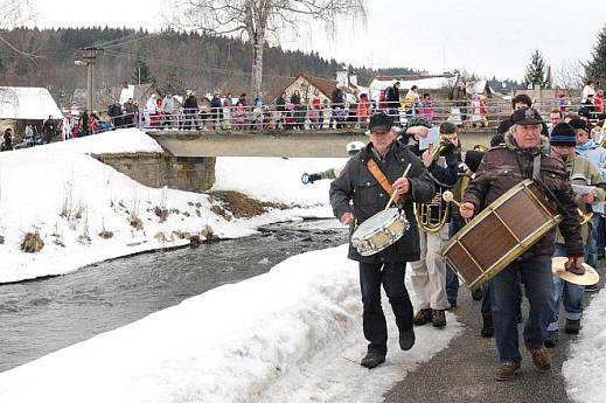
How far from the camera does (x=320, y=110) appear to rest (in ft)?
79.1

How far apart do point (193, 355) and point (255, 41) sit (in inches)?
1007

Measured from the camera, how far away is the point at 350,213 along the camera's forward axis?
5.99 meters

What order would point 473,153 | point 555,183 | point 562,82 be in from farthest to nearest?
point 562,82
point 473,153
point 555,183

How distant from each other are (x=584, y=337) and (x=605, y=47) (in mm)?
49420

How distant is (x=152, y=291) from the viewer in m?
15.4

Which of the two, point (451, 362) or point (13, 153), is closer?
point (451, 362)

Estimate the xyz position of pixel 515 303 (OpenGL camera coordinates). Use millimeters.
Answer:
(1635, -779, -5858)

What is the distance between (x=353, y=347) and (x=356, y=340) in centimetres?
23

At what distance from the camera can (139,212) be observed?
23.5 m

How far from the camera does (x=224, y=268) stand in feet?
59.5

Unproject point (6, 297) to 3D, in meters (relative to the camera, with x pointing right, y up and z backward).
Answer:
(-5.97, -1.92, -15.26)

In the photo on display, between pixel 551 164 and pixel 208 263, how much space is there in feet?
45.8

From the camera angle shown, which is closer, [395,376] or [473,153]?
[395,376]

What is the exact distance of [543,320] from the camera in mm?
5905

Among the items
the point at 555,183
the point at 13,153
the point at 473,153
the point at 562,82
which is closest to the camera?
the point at 555,183

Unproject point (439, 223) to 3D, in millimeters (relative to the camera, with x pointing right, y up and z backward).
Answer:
(1417, -228, -7854)

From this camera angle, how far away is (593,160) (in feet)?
27.2

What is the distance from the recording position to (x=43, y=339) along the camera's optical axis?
11.6 m

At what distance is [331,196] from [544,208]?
5.61ft

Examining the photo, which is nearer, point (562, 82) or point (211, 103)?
point (211, 103)

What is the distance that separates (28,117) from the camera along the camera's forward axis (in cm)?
7502

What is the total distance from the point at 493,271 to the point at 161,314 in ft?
10.9
